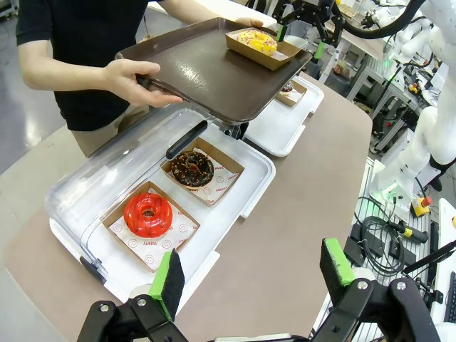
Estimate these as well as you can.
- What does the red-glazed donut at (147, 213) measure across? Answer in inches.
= 3.7
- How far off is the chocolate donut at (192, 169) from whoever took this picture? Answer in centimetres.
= 59.4
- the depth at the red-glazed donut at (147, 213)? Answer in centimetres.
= 49.6
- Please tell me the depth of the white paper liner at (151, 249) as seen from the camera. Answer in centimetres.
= 45.9
